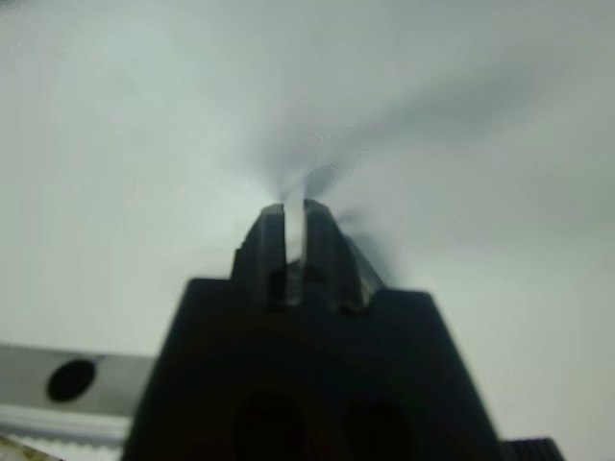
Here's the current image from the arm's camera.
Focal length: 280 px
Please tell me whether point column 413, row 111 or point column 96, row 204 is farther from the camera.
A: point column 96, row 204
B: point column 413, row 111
A
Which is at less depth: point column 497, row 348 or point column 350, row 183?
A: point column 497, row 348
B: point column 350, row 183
B
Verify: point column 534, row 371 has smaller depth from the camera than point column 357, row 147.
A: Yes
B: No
B
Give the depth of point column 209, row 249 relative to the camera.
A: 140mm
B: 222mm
A
